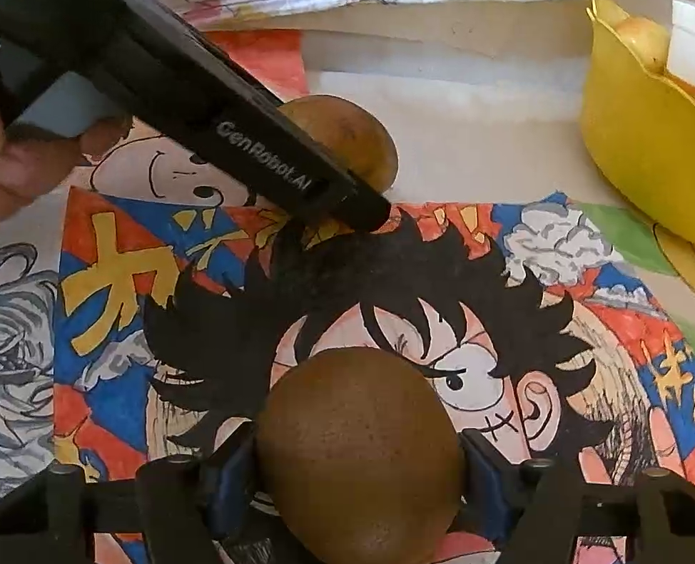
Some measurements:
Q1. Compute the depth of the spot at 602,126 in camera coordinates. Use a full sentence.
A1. From where the picture was taken, the spot at 602,126 is about 299 mm away.

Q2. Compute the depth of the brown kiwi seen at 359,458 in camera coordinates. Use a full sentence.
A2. From where the picture was taken, the brown kiwi seen at 359,458 is about 115 mm away.

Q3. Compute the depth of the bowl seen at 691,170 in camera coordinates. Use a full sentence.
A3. From where the picture was taken, the bowl seen at 691,170 is about 247 mm away.

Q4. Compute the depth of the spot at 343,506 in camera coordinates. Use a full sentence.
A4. From where the picture was taken, the spot at 343,506 is about 114 mm away.

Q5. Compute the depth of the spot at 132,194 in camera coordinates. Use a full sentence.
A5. From where the picture was taken, the spot at 132,194 is about 229 mm away.

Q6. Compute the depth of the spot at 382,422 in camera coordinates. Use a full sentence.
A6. From where the picture was taken, the spot at 382,422 is about 118 mm away.

